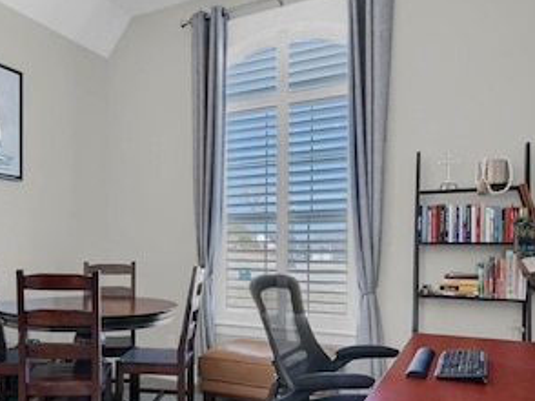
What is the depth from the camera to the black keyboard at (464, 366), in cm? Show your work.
Edge pixels: (435, 365), (488, 370)
Physical span parallel to the image plane ≈ 17.4 cm
Span in the image = √((488 − 435)² + (370 − 365)²) = 53 px
Focal length ≈ 510 px
Distance = focal length × physical span ÷ span in the image = 510 × 17.4 ÷ 53 = 167.4 cm
